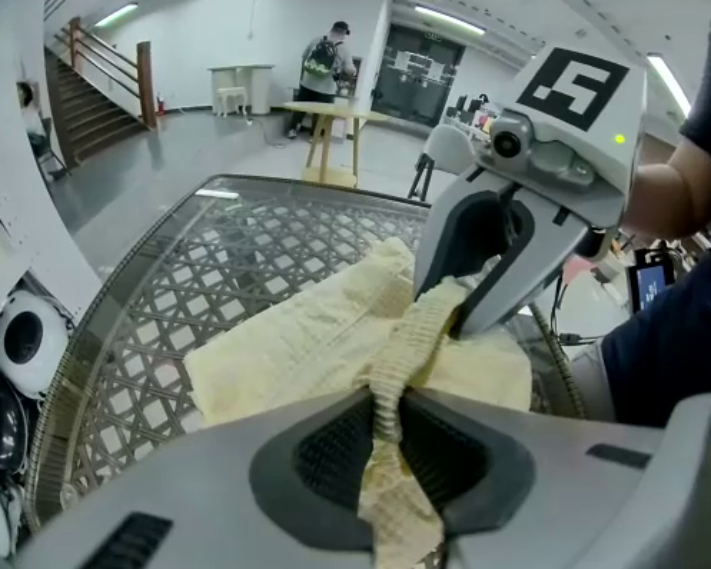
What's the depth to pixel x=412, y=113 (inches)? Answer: Roughly 168.3 in from the viewpoint.
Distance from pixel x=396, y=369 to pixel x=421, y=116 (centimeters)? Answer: I get 606.1 cm.
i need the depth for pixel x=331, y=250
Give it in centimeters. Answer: Around 31.9 cm.
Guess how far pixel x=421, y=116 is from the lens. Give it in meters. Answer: Approximately 4.286 m.
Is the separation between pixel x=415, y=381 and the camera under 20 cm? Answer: Yes.
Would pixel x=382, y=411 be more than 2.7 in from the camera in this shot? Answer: Yes.
